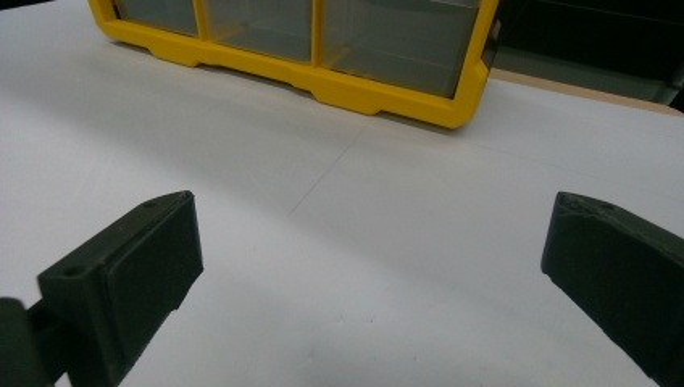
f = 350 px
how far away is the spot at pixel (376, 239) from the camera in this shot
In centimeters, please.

Along the camera's viewing axis, the spot at pixel (376, 239) is 18.9 cm out.

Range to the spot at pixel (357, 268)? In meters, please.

From the viewpoint of this photo, the spot at pixel (357, 268) is 0.173 m away.

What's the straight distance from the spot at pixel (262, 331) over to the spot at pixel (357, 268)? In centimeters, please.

The segment joining the spot at pixel (262, 331) and the spot at pixel (357, 268) has a length of 5.3 cm.

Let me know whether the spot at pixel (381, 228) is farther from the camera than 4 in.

yes

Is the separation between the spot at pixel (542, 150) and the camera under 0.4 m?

yes

